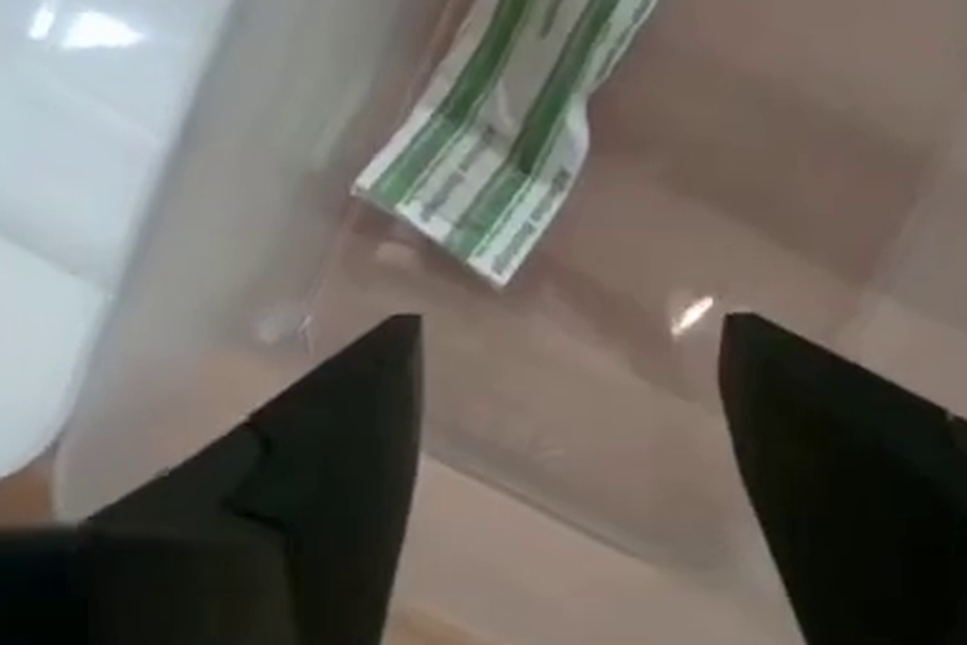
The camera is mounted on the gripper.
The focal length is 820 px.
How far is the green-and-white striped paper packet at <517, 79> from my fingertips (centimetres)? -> 9.4cm
